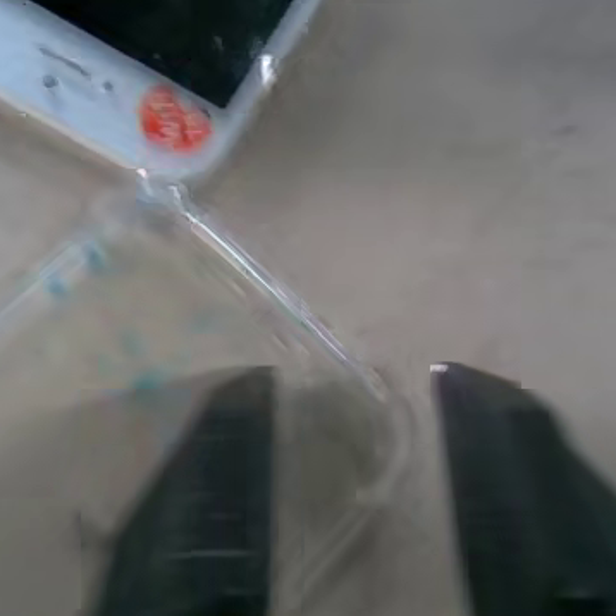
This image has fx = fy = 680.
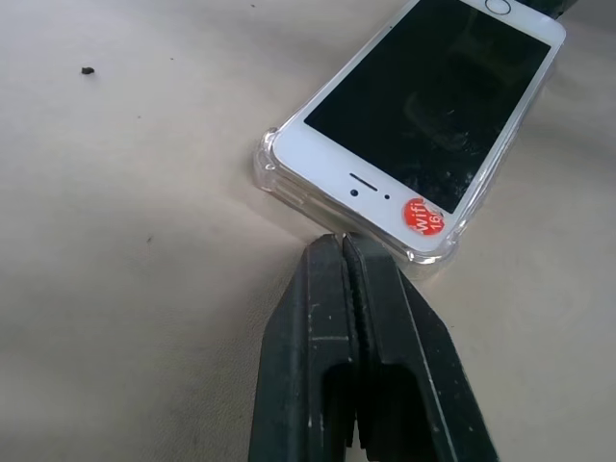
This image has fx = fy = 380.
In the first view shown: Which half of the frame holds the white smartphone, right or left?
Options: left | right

left

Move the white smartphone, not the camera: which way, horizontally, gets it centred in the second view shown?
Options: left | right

left

